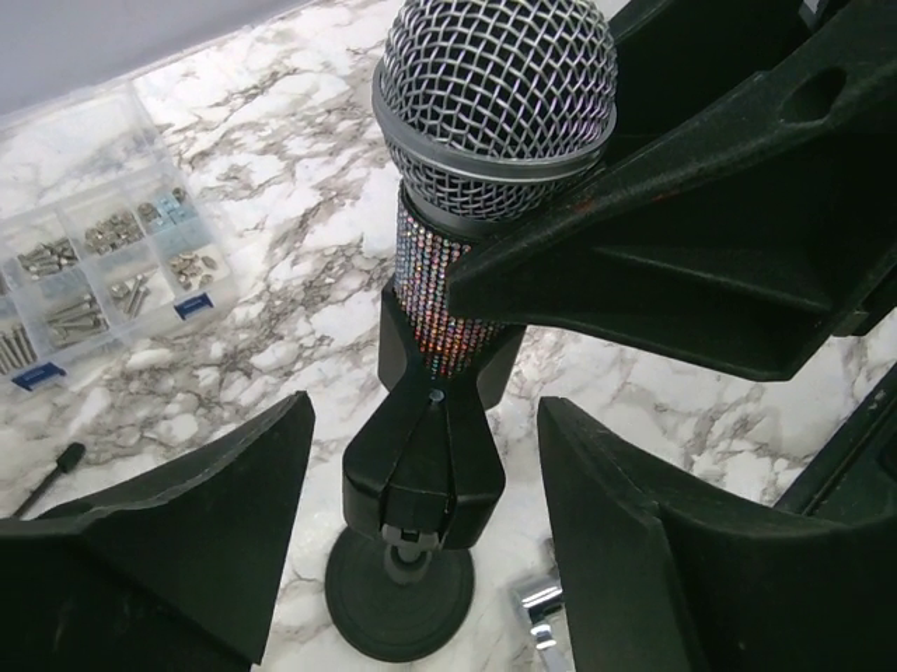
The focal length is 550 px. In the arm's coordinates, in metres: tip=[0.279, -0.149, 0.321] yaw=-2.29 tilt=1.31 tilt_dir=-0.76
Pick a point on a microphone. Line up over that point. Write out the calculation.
Microphone: pixel (498, 98)
Going straight down, the gripper lands at: (428, 411)
Offset right in the image ≈ 0.005 m
Offset up in the image ≈ 0.035 m
Image right, in the arm's axes = (cos(yaw), sin(yaw)) = (cos(-2.29), sin(-2.29)) = (-0.659, -0.752)
Image up, in the arm's axes = (-sin(yaw), cos(yaw)) = (0.752, -0.659)
Move = offset right × image right + offset up × image up = 0.005 × (-0.659, -0.752) + 0.035 × (0.752, -0.659) = (0.023, -0.027) m
Goal = tip + move = (0.279, -0.149) + (0.023, -0.027) = (0.302, -0.176) m
Distance to move = √(0.023² + (-0.027)²) = 0.035 m
Lined up already (within 0.02 m)? 0.035 ≥ 0.02, so no
